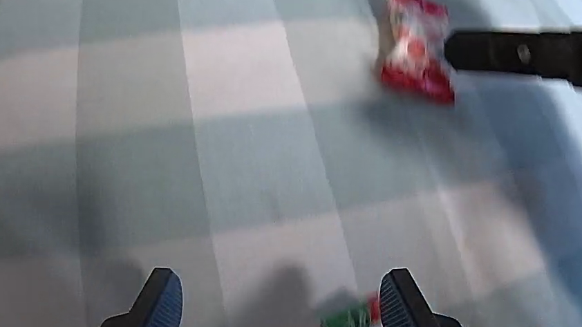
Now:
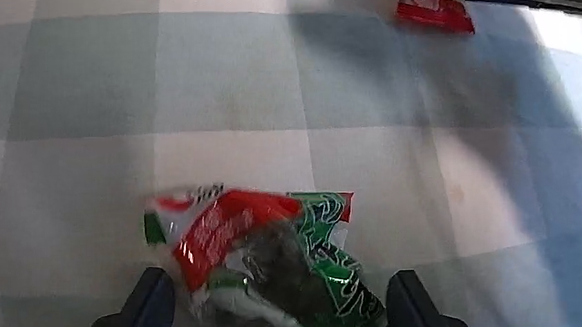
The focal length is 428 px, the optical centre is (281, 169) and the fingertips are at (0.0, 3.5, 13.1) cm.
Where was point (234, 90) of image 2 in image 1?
[272, 186]
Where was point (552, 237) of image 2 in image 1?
[551, 263]
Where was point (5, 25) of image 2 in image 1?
[51, 144]
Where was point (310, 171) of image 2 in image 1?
[345, 248]
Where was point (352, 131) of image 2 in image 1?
[376, 206]
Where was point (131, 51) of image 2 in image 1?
[176, 161]
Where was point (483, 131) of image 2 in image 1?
[485, 183]
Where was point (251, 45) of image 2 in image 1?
[280, 142]
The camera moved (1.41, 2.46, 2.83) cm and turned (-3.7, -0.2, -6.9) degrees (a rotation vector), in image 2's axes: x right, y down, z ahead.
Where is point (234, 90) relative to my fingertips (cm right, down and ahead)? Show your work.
Same point in image 1: (272, 186)
Lens distortion: small
Without the rotation = (272, 186) rotated by (3.7, 0.2, 6.9) degrees = (273, 157)
Shift in y = 157 − 90 = 67 px
Pixels from centre = 157 − 169 = -12 px
Depth = (focal length × move down − pixels from centre × move ahead) / shift = (428 × 2.46 − (-12) × 2.83) / 67 = (1052.88 − (-33.96)) / 67 = 1086.84 / 67 = 16.2 cm
Right of the camera = (x − centre x) × depth / focal length = (234 − 281) × 16.2 / 428 = -1.8 cm
Down from the camera = (y − centre y) × depth / focal length = (90 − 169) × 16.2 / 428 = -3.0 cm
From the fingertips = (right, down, depth) − fingertips = (-1.8, -3.0, 16.2) − (0.0, 3.5, 13.1) = (-1.8, -6.5, 3.1) cm
Would closing now pinch that exact spot? no
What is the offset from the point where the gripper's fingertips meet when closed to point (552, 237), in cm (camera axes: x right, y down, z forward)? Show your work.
Same point in image 1: (551, 263)
Lens distortion: too large to triangulate
Depth ≈ 16.9 cm
Right of the camera ≈ 12.7 cm
Down from the camera ≈ 3.2 cm
From the fingertips = (right, down, depth) − fingertips = (12.7, 3.2, 16.9) − (0.0, 3.5, 13.1) = (12.7, -0.3, 3.8) cm
Would closing now pinch that exact spot? no
